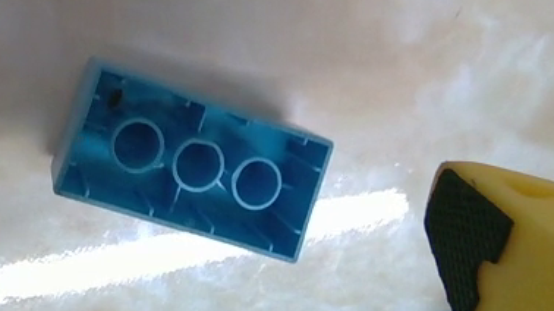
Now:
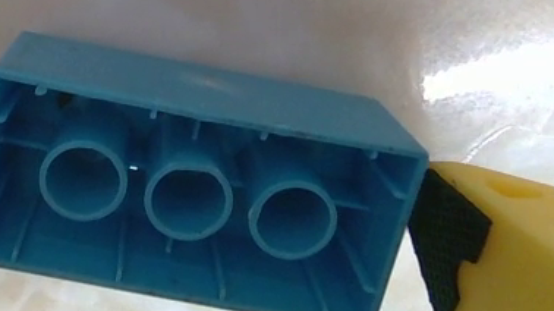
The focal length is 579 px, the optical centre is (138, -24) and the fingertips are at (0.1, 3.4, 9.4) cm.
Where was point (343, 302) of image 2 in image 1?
[281, 242]
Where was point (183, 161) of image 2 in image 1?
[198, 137]
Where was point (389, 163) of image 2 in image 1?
[308, 151]
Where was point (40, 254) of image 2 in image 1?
[101, 195]
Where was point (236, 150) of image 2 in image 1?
[223, 137]
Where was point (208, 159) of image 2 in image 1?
[212, 138]
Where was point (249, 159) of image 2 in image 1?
[232, 142]
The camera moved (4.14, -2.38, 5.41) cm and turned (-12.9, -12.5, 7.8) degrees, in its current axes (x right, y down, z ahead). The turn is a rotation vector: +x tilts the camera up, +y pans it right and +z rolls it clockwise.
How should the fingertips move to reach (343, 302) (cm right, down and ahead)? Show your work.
In image 1: (281, 242)
Lens distortion: small
With the camera's turn undone = (281, 242) rotated by (12.9, 12.5, -7.8) degrees = (437, 82)
Shift in y = 82 - 302 = -220 px
Pixels from centre = 82 - (-24) = 106 px
Depth = (focal length * move down - pixels from centre * move ahead) / shift = (579 * (-2.38) - 106 * 5.41) / (-220) = (-1378.02 - 573.46) / (-220) = -1951.48 / (-220) = 8.9 cm
Right of the camera = (x - centre x) * depth / focal length = (343 - 138) * 8.9 / 579 = 3.2 cm
Down from the camera = (y - centre y) * depth / focal length = (302 - (-24)) * 8.9 / 579 = 5.0 cm
From the fingertips = (right, down, depth) - fingertips = (3.2, 5.0, 8.9) - (0.1, 3.4, 9.4) = (3.1, 1.6, -0.5) cm
Is that point where the fingertips would close? maybe
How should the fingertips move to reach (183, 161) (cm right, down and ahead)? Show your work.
In image 1: (198, 137)
Lens distortion: small
With the camera's turn undone = (198, 137) rotated by (12.9, 12.5, -7.8) degrees = (340, -11)
Shift in y = -11 - 161 = -172 px
Pixels from centre = -11 - (-24) = 13 px
Depth = (focal length * move down - pixels from centre * move ahead) / shift = (579 * (-2.38) - 13 * 5.41) / (-172) = (-1378.02 - 70.33) / (-172) = -1448.35 / (-172) = 8.4 cm
Right of the camera = (x - centre x) * depth / focal length = (183 - 138) * 8.4 / 579 = 0.7 cm
Down from the camera = (y - centre y) * depth / focal length = (161 - (-24)) * 8.4 / 579 = 2.7 cm
From the fingertips = (right, down, depth) - fingertips = (0.7, 2.7, 8.4) - (0.1, 3.4, 9.4) = (0.6, -0.7, -1.0) cm
Is that point where the fingertips would close? maybe
